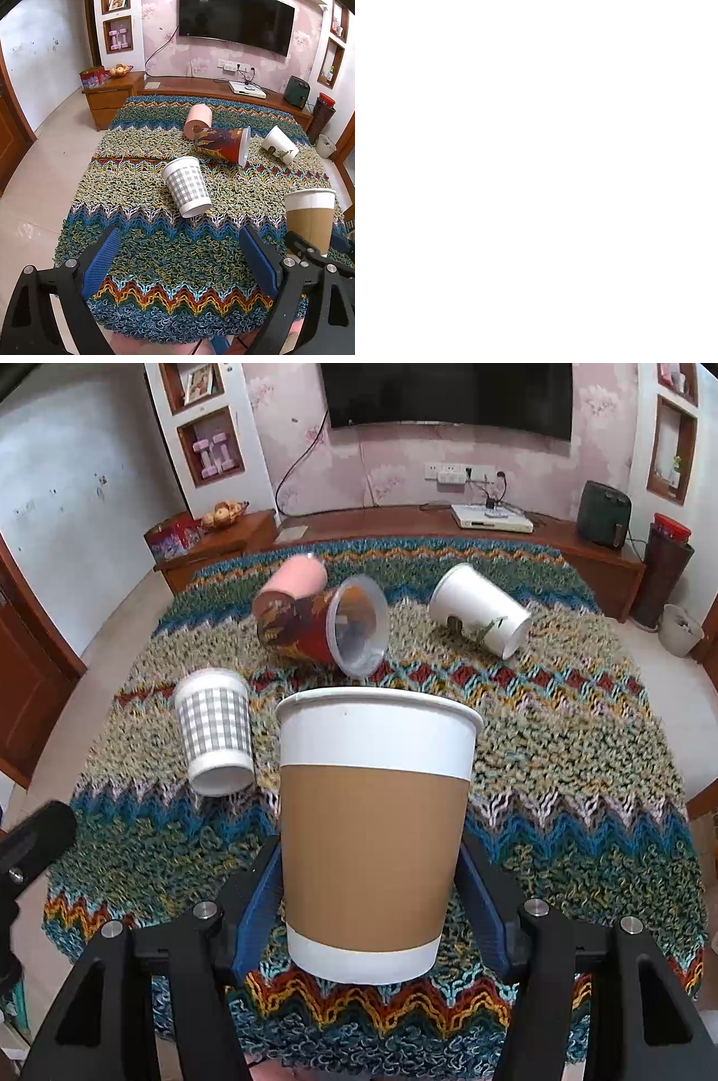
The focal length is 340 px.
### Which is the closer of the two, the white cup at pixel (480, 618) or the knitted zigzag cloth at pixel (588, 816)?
The knitted zigzag cloth.

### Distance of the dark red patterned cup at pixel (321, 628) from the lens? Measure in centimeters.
26.7 cm.

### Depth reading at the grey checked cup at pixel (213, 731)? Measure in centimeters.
23.4 cm.

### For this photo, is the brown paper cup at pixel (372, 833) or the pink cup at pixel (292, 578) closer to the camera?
The brown paper cup.

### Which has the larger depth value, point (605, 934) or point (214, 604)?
Point (214, 604).

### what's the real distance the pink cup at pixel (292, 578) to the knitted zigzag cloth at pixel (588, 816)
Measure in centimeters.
36.4 cm.

